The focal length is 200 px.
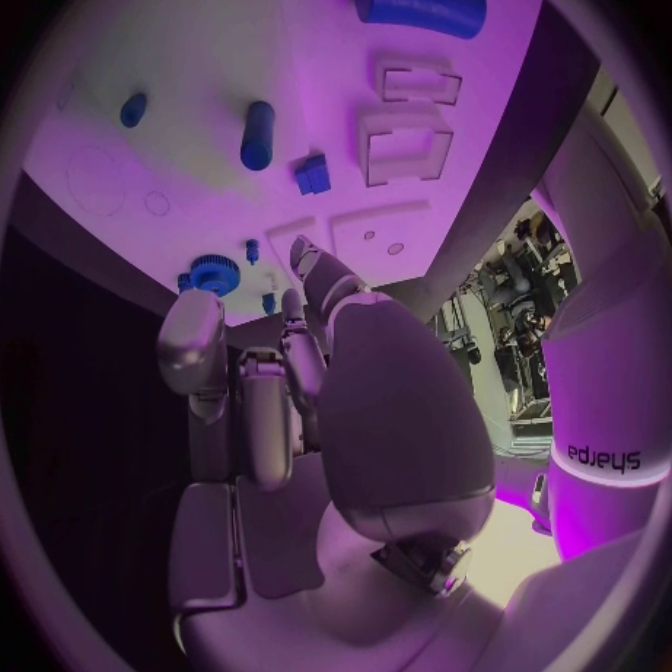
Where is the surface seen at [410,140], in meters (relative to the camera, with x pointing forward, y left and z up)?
(0.123, -0.060, 0.128)

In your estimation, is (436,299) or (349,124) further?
(436,299)

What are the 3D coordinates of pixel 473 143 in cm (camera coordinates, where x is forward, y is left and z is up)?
(12.0, -12.6, 14.2)

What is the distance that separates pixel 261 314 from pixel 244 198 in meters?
0.211

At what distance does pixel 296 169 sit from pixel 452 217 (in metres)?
0.195

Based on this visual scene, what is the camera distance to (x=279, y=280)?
0.859 ft

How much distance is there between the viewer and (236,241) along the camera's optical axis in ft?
0.593

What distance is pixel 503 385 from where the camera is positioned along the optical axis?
229.5 centimetres

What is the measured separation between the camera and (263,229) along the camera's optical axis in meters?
0.178

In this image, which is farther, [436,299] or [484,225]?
[436,299]

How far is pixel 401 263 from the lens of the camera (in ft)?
0.900

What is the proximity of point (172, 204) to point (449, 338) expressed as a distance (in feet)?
5.069

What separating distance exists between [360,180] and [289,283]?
0.157m

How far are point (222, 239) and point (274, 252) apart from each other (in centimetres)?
6.1

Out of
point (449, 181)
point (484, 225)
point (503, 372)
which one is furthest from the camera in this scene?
point (503, 372)

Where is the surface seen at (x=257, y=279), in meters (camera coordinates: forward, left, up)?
(0.247, 0.106, 0.061)

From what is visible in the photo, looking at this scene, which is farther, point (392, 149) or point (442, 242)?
point (442, 242)

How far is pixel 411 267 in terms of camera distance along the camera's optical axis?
29.3 centimetres

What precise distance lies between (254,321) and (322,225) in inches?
9.11

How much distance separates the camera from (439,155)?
12.0cm

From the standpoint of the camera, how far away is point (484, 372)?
2.372 meters

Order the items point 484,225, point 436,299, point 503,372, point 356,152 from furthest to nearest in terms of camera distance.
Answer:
1. point 503,372
2. point 436,299
3. point 484,225
4. point 356,152

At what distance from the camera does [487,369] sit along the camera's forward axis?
7.757ft
